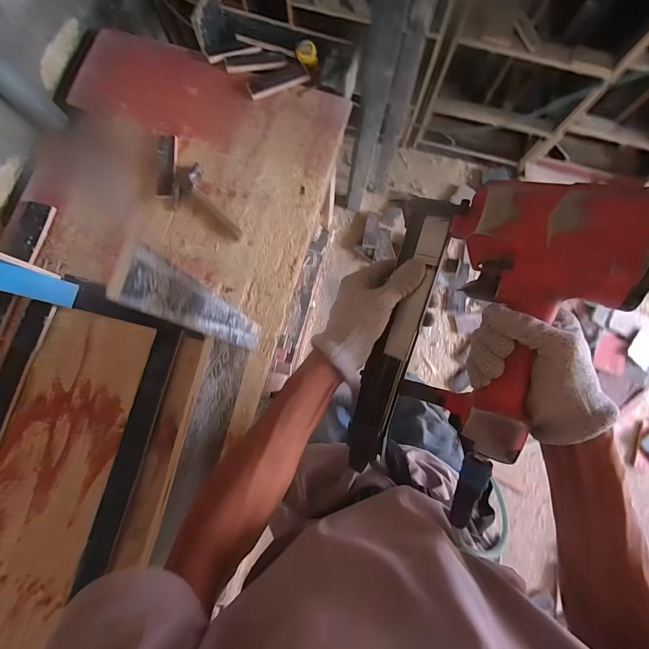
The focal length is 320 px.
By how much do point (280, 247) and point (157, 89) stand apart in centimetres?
60.6

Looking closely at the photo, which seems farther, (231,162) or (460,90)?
(460,90)

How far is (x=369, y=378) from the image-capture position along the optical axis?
38.0 centimetres

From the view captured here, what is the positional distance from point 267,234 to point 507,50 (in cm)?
103.3

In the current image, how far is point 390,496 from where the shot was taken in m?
0.348

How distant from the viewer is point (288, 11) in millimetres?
1116

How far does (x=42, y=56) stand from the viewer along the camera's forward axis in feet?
2.877

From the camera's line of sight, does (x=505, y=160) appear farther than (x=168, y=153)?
Yes

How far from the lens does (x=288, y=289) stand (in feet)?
2.835

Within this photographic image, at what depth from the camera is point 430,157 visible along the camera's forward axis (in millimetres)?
1593

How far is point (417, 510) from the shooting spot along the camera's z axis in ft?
1.092

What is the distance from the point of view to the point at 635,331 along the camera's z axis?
4.936 ft

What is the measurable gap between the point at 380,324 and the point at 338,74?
108.4 cm

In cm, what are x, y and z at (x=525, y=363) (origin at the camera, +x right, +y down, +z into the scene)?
(18.4, 3.6, 29.3)

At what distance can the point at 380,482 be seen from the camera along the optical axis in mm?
408

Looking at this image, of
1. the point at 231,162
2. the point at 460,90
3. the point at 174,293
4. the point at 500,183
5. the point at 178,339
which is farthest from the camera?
the point at 460,90

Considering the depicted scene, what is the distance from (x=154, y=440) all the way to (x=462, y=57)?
75.03 inches

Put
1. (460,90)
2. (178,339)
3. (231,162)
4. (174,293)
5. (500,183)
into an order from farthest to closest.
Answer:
(460,90) > (231,162) > (178,339) > (174,293) > (500,183)

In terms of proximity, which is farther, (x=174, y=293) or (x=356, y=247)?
(x=356, y=247)

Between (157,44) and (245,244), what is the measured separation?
2.305ft

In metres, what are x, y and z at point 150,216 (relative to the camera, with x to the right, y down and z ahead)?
(-0.480, -0.299, 0.883)

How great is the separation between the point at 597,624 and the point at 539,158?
1.851 metres

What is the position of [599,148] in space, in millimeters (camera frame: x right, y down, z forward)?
(1288, -823, 1497)
